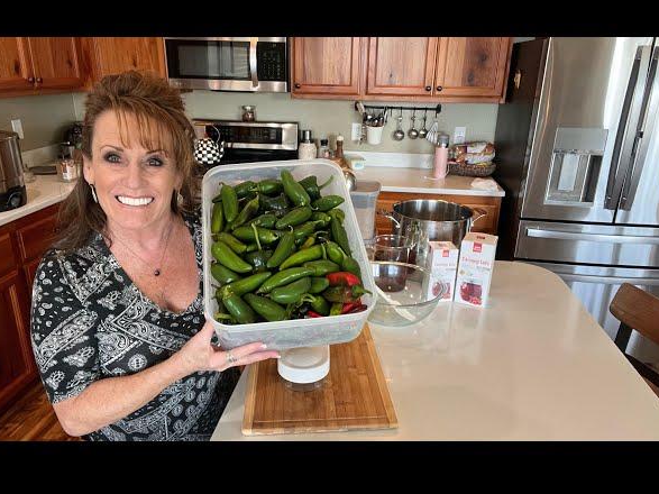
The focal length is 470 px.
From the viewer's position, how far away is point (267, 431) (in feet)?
3.17

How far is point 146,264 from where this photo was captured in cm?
126

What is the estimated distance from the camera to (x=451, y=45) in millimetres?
3053

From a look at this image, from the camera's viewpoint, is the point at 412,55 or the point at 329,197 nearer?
the point at 329,197

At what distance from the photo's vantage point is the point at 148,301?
3.86ft

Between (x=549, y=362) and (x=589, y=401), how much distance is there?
166 mm

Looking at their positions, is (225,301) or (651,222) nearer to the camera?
(225,301)

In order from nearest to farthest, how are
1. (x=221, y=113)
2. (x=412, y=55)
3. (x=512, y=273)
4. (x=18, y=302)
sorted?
(x=512, y=273) < (x=18, y=302) < (x=412, y=55) < (x=221, y=113)

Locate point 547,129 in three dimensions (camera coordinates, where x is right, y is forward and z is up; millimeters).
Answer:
(1232, 2636, 664)

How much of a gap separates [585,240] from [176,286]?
246 cm

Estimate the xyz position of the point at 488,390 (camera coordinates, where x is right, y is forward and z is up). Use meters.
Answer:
(0.38, 1.12, -0.34)

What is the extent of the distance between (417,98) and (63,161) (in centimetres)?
232

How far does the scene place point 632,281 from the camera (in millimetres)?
2816

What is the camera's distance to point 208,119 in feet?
12.2

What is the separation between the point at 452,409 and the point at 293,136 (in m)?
2.87

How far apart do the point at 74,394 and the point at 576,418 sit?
3.66ft

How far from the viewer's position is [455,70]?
10.2 ft

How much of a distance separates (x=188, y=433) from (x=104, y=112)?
2.83 ft

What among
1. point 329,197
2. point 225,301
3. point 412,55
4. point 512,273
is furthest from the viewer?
point 412,55

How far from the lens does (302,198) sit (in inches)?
43.3

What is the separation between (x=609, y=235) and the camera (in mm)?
2759

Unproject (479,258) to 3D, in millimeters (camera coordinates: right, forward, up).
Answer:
(481, 1496, -37)

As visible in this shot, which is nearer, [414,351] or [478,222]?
[414,351]
